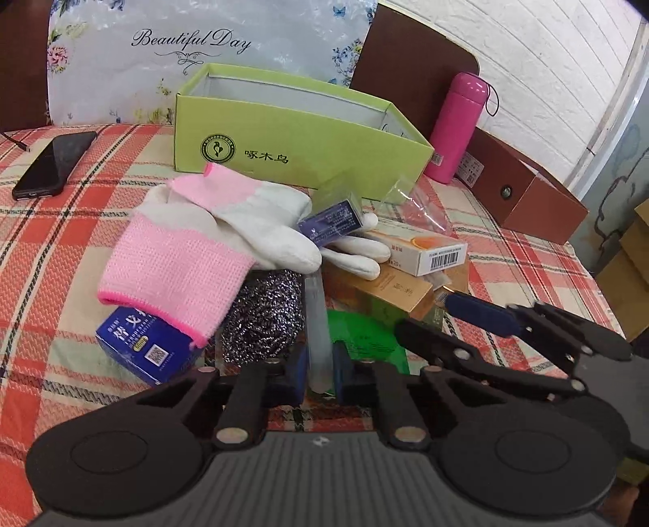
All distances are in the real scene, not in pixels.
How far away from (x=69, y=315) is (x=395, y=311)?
22.2 centimetres

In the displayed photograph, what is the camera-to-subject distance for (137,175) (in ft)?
0.854

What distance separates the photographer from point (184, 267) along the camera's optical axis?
0.455ft

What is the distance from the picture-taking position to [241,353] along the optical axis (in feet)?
0.529

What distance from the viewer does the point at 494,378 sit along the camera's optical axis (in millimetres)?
109

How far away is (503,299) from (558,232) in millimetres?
348

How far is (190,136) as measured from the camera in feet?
0.835

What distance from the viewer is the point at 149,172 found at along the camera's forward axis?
0.268 meters

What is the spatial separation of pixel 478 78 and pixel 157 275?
1.633 ft

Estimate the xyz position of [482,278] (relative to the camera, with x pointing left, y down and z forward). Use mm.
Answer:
(-197, 5, 329)

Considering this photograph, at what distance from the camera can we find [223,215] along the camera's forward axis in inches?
7.17

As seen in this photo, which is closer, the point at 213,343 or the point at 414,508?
the point at 414,508

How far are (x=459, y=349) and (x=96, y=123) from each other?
53.7 centimetres

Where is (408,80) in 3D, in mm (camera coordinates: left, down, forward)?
(-139, -304, 389)

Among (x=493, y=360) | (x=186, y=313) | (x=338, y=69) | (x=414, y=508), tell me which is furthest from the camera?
(x=338, y=69)

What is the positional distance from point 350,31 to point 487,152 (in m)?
0.309

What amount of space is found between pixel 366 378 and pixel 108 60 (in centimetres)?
49.4

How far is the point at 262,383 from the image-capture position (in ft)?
0.278

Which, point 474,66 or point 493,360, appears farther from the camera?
point 474,66

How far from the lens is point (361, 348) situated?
189mm

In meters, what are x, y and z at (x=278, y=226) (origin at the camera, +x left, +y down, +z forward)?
(0.026, -0.029, 0.182)

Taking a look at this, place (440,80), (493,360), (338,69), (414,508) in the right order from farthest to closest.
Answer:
(440,80) → (338,69) → (493,360) → (414,508)

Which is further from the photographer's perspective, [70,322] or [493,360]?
[493,360]
